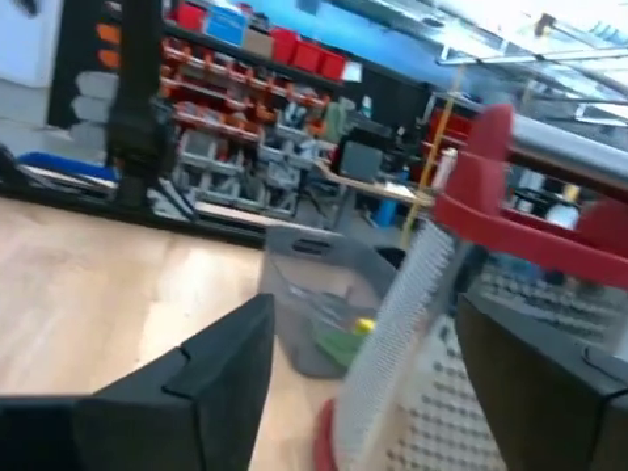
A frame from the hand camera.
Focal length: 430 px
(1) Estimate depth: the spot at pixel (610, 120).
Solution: 189.1 in
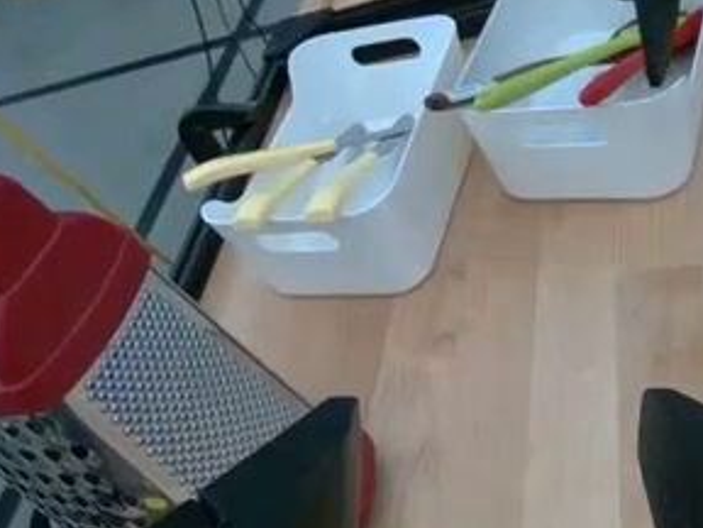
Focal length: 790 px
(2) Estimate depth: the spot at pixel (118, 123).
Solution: 112.9 in
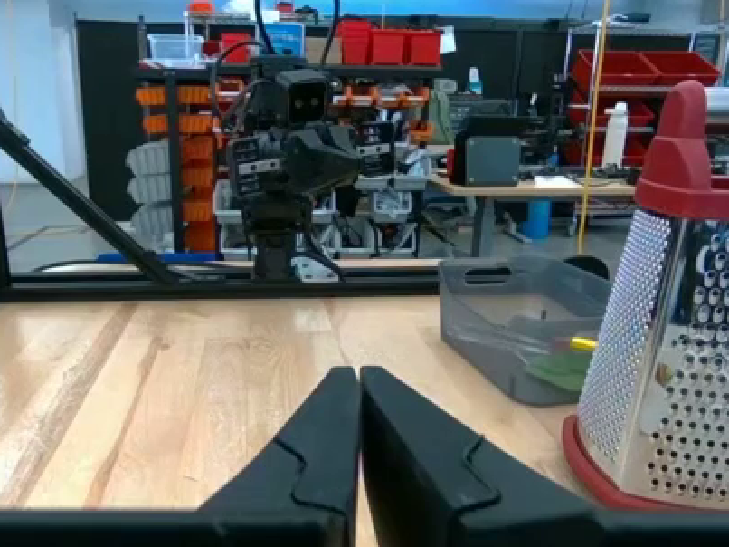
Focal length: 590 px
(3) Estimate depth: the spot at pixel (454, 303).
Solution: 22.0 in
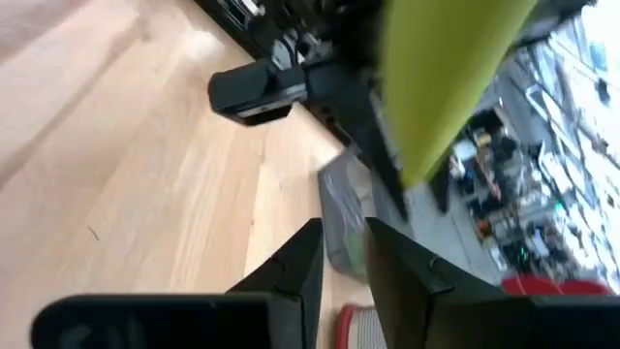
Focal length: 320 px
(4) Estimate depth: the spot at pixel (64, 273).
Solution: 7.6 in
